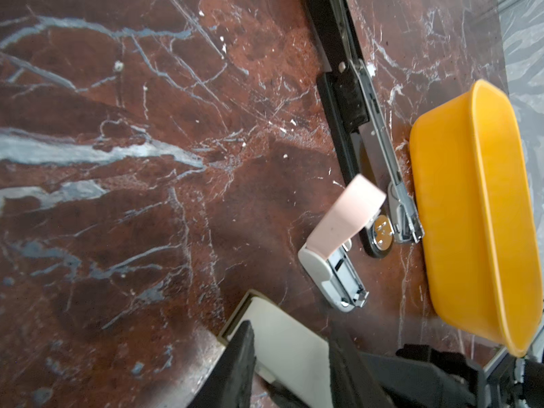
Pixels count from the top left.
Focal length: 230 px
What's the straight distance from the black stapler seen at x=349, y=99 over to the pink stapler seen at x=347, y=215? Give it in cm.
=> about 11.0cm
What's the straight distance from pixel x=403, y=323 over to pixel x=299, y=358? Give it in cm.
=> about 16.4cm
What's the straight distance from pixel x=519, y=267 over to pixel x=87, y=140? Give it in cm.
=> about 43.3cm
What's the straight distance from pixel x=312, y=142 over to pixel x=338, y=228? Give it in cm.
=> about 8.7cm
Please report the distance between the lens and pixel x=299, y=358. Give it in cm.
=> about 10.1cm
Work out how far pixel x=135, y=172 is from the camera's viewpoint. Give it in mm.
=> about 115mm
